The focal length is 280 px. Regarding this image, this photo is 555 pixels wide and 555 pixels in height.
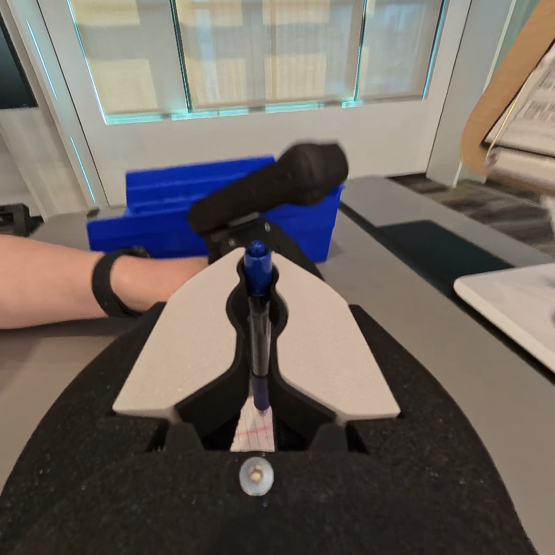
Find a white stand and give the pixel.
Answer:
(525, 305)

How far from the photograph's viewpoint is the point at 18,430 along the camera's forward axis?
20.0 centimetres

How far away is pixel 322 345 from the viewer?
80 mm

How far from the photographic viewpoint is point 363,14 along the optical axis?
2435mm

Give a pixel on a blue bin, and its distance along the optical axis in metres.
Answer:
(176, 210), 0.291 metres

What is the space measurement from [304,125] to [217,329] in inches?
117.92

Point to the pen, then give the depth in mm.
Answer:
[258,305], 121 mm

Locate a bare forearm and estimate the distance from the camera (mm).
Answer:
(10, 276), 253 mm

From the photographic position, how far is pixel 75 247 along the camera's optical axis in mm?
452

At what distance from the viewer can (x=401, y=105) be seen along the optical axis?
9.325 ft

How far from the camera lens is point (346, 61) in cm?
257.7

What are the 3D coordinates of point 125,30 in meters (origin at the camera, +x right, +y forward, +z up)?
(-1.133, 2.053, 1.840)

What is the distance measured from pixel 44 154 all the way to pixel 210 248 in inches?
107.59

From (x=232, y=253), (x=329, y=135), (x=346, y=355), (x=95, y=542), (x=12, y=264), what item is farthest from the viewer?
(x=329, y=135)

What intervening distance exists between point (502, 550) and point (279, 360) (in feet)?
0.161

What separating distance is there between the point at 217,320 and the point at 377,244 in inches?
15.10

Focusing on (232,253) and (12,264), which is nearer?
(232,253)

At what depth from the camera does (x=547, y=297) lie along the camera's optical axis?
1.037ft

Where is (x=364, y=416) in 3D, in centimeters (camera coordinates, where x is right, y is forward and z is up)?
(1.9, 6.4, -3.1)

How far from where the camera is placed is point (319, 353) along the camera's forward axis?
0.254ft

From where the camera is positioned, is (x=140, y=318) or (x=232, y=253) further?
(x=140, y=318)
